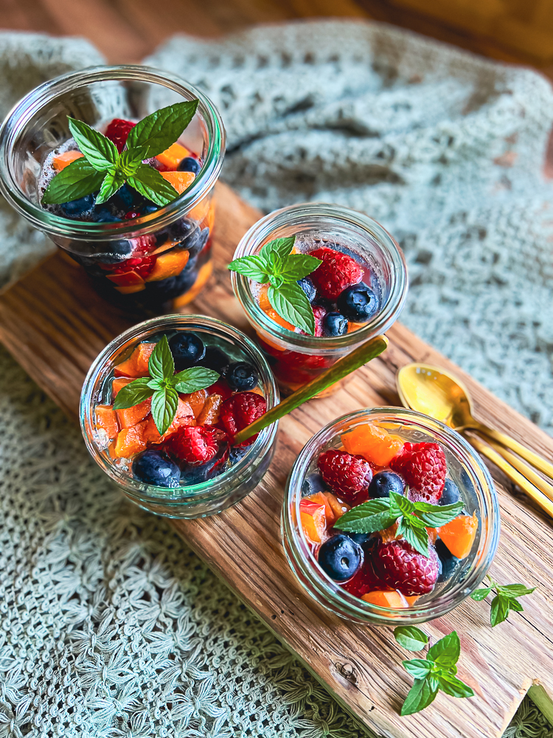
Is the breadth of the berry dessert in jar near [389, 516] smaller than 0.04 meters?
Answer: no
Looking at this picture, how long is the raspberry near [422, 470]?
Answer: 0.022 meters
Say the depth of the glass jar near [470, 496].
Answer: 0.344 meters
